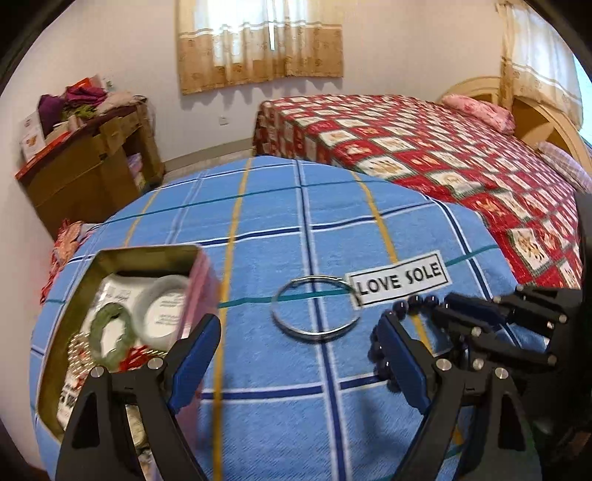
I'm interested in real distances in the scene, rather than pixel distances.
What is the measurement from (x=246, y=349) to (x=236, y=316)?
0.031 m

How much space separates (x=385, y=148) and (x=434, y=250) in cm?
32.9

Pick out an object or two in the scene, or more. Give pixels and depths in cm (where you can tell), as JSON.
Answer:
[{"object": "pink tin", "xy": [200, 296], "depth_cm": 15.1}, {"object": "red patterned cover", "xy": [426, 148], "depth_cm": 43.0}, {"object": "green bangle", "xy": [109, 335]}, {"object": "silver bangle", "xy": [315, 309]}, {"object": "wooden cabinet", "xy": [85, 170]}, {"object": "pale bangle", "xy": [163, 315]}]

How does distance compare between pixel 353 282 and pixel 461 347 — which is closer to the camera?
pixel 461 347

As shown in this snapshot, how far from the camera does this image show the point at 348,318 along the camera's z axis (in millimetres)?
172

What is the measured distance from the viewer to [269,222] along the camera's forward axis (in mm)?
247

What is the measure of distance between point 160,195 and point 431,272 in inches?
15.18

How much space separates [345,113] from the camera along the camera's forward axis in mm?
701

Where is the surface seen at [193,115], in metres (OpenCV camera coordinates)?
(-0.943, -1.249, 1.598)

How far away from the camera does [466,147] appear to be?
1.709 ft

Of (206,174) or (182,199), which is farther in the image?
(206,174)

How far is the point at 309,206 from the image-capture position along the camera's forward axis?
25.9 cm

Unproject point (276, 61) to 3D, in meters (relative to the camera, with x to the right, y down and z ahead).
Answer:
(-0.194, -1.664, 1.429)

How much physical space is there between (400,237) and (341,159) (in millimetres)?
304

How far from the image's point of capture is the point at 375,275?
0.638 feet

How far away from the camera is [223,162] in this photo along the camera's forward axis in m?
1.840

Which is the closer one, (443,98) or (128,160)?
(128,160)

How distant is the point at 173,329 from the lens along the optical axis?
165mm
